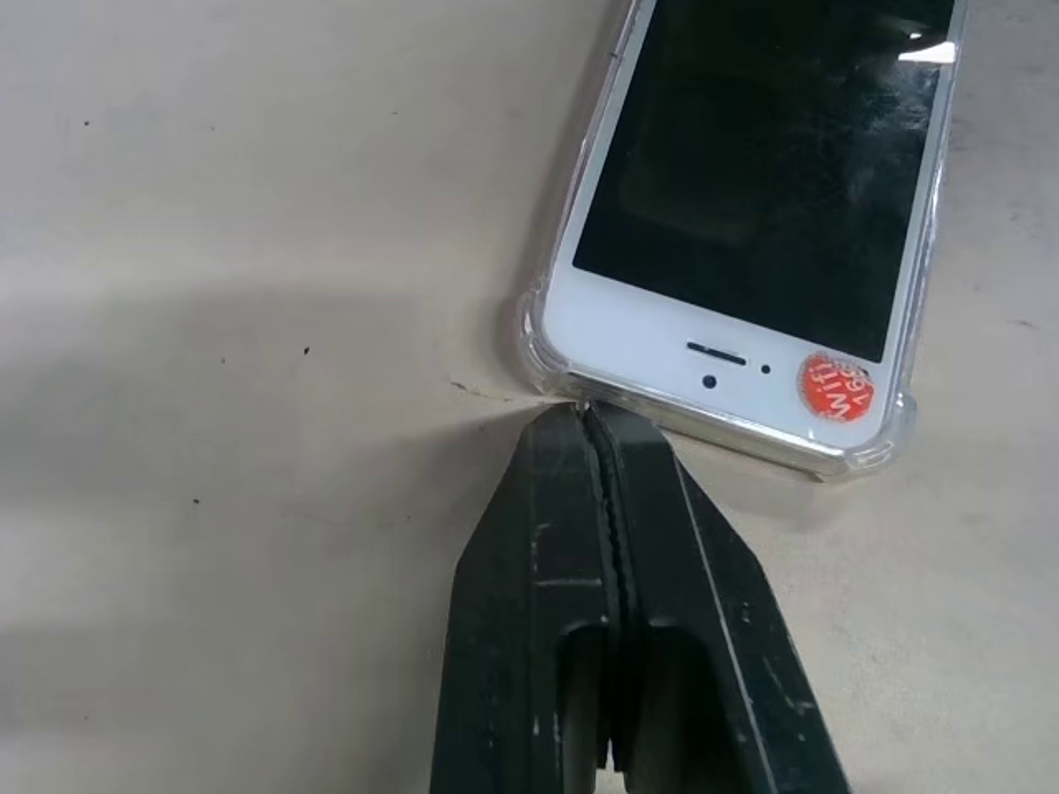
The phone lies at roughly 10 cm from the camera.
